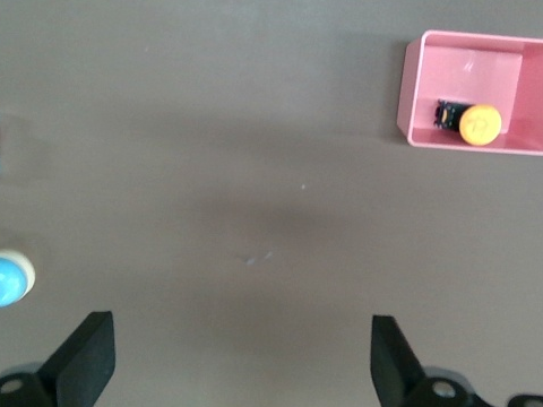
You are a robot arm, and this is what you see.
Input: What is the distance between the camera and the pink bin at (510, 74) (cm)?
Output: 47
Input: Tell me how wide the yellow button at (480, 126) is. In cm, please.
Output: 4
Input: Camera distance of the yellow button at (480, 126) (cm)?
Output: 41
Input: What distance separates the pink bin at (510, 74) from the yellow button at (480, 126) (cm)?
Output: 11
